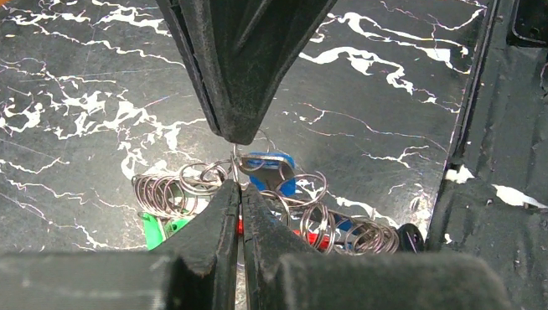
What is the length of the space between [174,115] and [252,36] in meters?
0.18

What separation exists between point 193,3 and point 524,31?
303 millimetres

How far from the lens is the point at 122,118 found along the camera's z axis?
11.24 inches

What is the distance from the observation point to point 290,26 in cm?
12.4

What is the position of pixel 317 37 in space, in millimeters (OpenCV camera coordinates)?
(37, -101, 311)

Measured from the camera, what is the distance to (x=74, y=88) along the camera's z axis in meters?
0.30

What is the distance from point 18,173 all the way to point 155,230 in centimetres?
12.9

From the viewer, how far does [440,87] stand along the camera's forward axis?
282 mm

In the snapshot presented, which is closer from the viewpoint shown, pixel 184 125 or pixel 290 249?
pixel 290 249

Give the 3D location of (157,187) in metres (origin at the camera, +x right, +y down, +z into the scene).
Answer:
(-0.083, 0.023, 0.253)

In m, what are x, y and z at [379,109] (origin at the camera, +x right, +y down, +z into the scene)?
(0.078, -0.034, 0.276)

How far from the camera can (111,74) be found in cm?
30.7

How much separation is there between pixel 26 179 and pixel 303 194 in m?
0.21

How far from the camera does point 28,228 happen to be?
0.25 metres

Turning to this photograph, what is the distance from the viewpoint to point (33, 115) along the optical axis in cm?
29.3

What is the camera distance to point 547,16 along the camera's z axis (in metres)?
0.30

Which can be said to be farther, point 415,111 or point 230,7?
point 415,111

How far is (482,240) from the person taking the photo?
0.23 meters

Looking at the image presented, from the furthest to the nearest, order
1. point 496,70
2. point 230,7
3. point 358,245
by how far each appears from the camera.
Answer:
point 496,70
point 358,245
point 230,7

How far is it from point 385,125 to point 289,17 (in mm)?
169

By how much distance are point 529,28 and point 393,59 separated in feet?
0.35

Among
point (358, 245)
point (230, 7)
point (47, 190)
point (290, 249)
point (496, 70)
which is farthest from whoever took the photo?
point (496, 70)

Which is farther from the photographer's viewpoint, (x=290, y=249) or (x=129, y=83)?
(x=129, y=83)
